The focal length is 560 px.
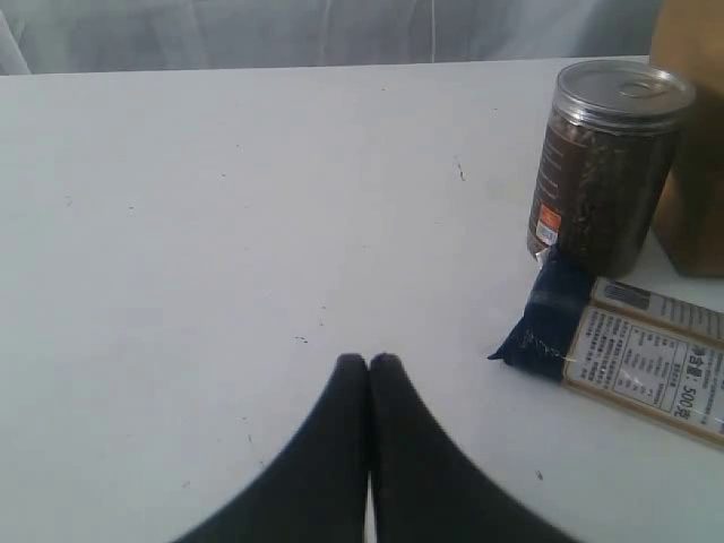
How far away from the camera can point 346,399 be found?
94mm

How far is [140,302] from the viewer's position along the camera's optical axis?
1.183ft

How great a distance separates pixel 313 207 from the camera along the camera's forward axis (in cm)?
43.8

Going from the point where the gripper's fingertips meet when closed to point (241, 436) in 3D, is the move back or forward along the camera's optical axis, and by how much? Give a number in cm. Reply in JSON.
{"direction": "forward", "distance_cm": 15.9}

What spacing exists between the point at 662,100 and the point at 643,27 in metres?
0.48

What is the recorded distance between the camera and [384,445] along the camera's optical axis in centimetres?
8.2

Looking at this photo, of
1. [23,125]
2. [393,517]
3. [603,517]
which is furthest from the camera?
[23,125]

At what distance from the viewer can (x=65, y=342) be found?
33.6cm

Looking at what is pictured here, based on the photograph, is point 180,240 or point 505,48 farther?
point 505,48

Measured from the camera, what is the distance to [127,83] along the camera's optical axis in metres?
0.67

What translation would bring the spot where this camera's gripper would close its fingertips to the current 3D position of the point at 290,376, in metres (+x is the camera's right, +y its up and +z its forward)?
(-0.041, -0.040, 0.187)

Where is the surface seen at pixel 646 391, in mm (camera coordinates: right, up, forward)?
(135, -69, 266)

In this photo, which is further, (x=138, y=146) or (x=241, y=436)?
(x=138, y=146)

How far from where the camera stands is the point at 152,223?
43.1 centimetres

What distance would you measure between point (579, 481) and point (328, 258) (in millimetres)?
205

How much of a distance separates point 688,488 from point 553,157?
0.18 metres

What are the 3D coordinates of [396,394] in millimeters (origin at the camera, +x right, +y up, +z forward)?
(6, -26, 96)

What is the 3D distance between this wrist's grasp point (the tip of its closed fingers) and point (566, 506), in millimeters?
173

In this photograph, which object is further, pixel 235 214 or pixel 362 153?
pixel 362 153

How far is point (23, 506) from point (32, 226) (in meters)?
0.24

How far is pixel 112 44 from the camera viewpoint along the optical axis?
29.56 inches

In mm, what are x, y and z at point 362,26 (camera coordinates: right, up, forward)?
(2, 280, 713)

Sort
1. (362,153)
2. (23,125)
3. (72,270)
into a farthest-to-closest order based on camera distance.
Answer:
(23,125), (362,153), (72,270)

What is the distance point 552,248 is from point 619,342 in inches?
3.35

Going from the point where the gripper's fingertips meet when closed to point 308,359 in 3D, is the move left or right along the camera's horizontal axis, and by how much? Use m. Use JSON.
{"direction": "left", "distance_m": 0.032}

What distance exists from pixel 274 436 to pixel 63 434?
10.8 cm

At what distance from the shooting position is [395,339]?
0.32 m
